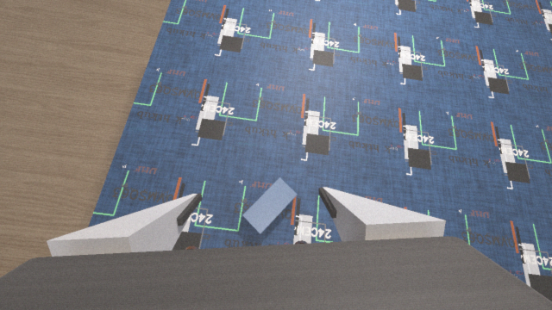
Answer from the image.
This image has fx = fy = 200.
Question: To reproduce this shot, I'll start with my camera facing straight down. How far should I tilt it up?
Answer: 17°

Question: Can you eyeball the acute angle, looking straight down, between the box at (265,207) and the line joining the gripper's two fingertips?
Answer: 43°

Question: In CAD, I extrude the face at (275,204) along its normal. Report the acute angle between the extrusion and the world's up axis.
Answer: 0°

